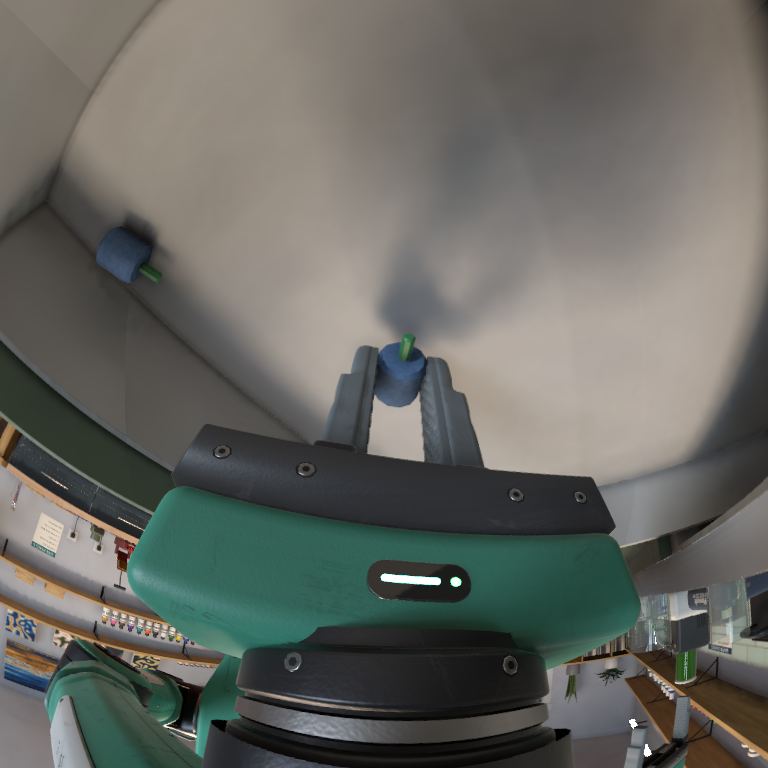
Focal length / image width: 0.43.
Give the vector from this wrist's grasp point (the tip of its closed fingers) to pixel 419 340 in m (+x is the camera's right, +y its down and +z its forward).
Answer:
(0.011, -0.016, 0.013)

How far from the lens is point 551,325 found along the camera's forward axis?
0.158 meters

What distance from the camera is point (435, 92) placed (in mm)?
82

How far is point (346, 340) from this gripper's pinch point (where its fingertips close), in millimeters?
38

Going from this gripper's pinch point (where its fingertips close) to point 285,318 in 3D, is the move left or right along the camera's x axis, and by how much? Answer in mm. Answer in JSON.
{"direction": "left", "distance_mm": 62}

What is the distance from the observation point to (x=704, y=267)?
0.107 metres

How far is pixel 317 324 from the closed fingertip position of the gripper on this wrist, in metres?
0.052

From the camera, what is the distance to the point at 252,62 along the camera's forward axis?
72 millimetres

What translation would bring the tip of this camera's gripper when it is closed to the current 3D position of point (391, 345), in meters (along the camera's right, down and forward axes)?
(-0.004, -0.011, -0.008)

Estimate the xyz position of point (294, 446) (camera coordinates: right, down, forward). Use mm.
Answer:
(-21, 15, 76)

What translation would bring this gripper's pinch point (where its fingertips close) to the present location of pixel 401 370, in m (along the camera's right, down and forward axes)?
(0.000, 0.002, -0.017)

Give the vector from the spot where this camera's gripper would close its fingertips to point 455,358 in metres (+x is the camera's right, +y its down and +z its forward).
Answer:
(0.033, -0.007, 0.021)

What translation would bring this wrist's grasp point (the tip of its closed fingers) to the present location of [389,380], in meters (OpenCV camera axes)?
(-0.005, 0.006, -0.014)

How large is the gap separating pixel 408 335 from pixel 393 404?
0.038 meters

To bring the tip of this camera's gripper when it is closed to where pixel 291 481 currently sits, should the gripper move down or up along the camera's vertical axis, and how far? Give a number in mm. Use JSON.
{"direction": "down", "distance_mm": 29}

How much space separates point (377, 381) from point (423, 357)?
0.98 inches

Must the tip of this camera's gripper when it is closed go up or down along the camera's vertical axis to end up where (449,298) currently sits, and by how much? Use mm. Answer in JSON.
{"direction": "up", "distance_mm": 34}

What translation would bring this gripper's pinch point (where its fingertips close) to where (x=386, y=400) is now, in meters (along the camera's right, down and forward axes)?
(-0.007, 0.016, -0.002)

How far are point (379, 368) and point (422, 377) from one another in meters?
0.021

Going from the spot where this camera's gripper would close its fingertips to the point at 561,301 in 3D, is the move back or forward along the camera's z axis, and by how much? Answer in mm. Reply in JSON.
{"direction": "back", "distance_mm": 19}
